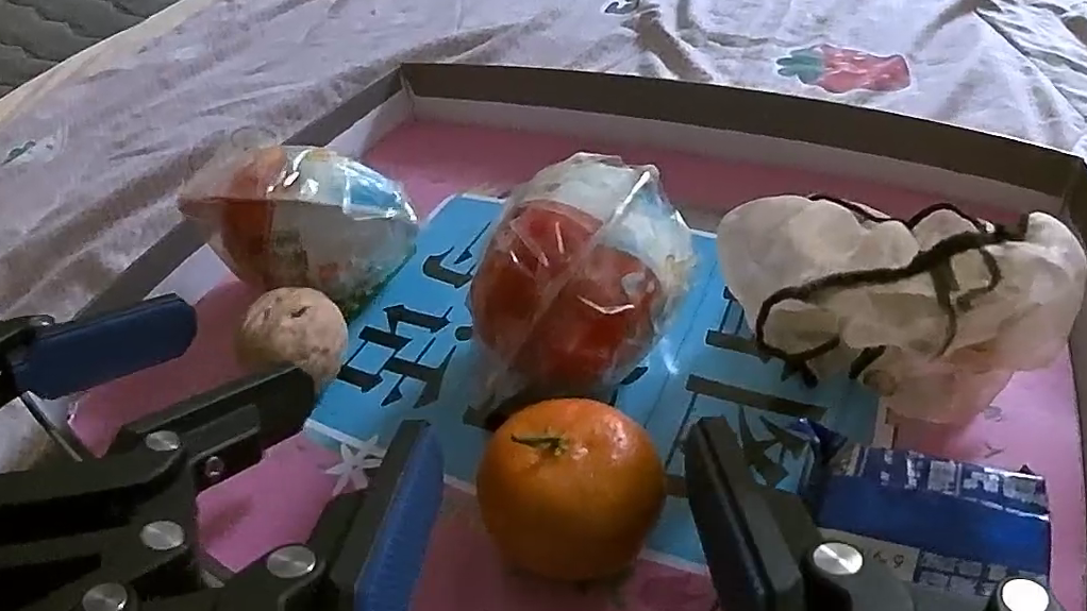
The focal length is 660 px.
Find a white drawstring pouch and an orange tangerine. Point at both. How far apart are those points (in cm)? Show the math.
White drawstring pouch: at (896, 279), depth: about 9.9 cm
Orange tangerine: at (571, 489), depth: about 11.6 cm
Difference across the image: about 6.6 cm
Depth difference = 11.6 - 9.9 = 1.7 cm
Distance = sqrt(difference across the image^2 + depth difference^2) = sqrt(6.6^2 + 1.7^2) = 6.8 cm
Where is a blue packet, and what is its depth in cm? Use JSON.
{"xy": [938, 513], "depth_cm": 10.0}
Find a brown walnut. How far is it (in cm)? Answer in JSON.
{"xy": [291, 333], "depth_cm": 16.6}
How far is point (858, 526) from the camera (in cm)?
10.2
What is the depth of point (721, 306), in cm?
18.8
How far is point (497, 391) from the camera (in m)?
0.149
